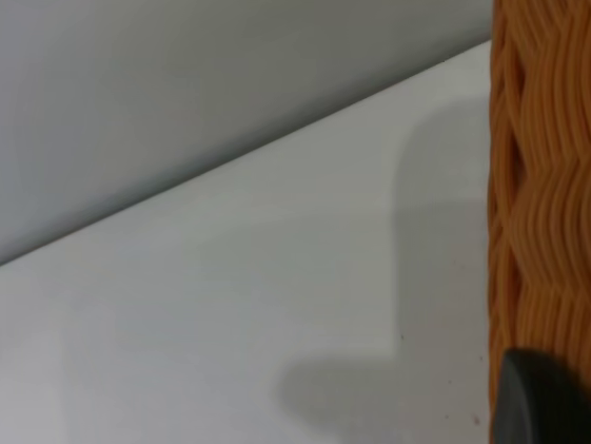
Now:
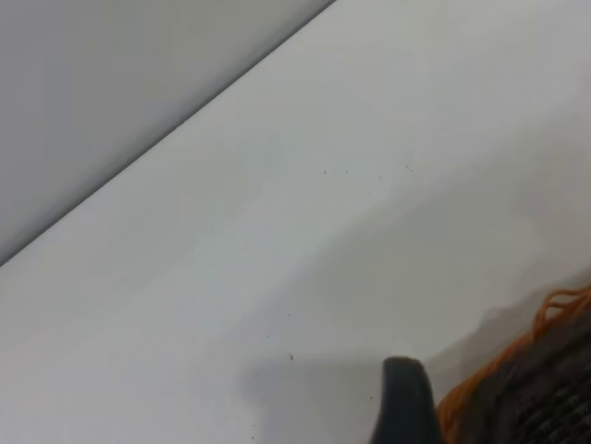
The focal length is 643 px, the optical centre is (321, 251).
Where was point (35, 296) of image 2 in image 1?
[169, 253]
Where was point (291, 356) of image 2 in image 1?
[468, 421]
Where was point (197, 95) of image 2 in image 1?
[421, 59]
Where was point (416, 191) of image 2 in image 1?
out of view
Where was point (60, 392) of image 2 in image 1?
[168, 379]
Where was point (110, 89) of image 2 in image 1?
[330, 19]
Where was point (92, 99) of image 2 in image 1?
[306, 27]
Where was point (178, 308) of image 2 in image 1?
[336, 315]
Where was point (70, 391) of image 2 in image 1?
[179, 381]
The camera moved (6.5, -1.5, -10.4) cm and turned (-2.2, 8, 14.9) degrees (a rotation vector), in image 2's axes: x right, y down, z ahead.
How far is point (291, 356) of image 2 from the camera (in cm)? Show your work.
In image 1: (468, 421)
Lens distortion: small
With the camera's turn undone = (468, 421) rotated by (2.2, -8, -14.9) degrees = (410, 361)
Shift in x = 410 - 291 = 119 px
Pixels from centre = 410 - 321 = 89 px
Depth = (focal length * move right - pixels from centre * move ahead) / shift = (643 * 6.5 - 89 * (-10.4)) / 119 = (4179.5 - (-925.6)) / 119 = 5105.1 / 119 = 42.9 cm
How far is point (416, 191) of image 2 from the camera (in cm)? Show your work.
In image 1: out of view, so can't triangulate
Depth ≈ 45.5 cm
